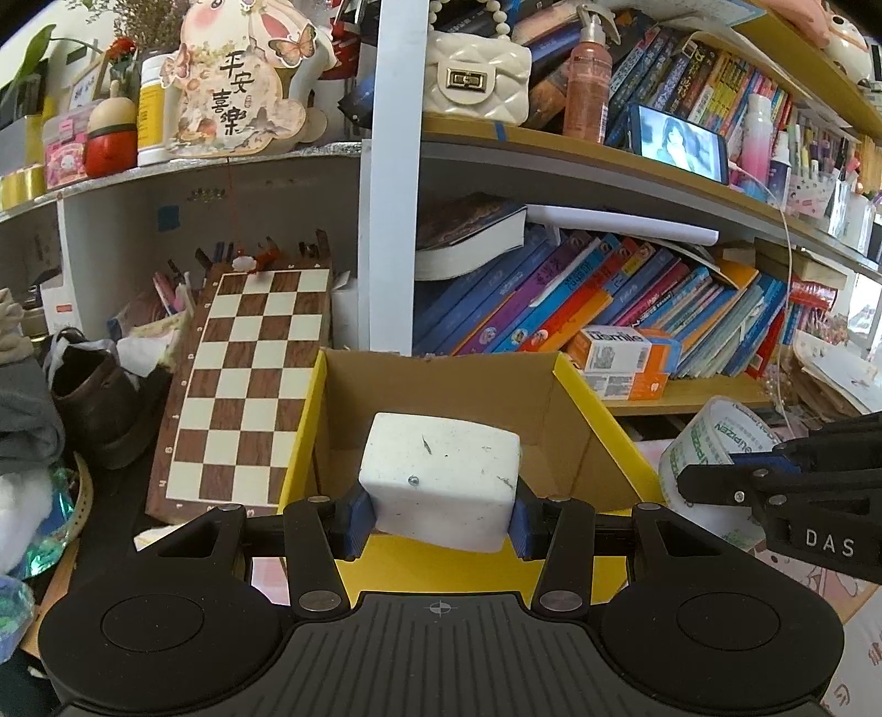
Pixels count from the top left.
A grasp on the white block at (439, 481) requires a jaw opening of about 5 centimetres.
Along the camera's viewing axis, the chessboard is 37 centimetres out.
